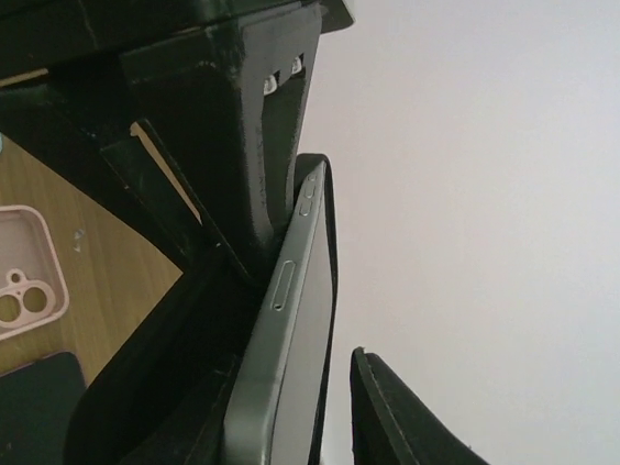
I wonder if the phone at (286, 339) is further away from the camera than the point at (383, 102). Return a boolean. False
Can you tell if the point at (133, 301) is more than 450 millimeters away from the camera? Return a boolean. False
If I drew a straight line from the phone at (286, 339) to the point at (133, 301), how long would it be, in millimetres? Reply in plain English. roughly 290 millimeters
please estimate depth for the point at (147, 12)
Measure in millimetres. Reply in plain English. Somewhere near 63 millimeters.
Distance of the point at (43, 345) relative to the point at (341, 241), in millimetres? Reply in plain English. The distance is about 344 millimeters.
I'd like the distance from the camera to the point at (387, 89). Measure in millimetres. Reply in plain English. Looks like 492 millimeters.
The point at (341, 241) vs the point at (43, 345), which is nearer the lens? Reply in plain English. It looks like the point at (43, 345) is nearer.
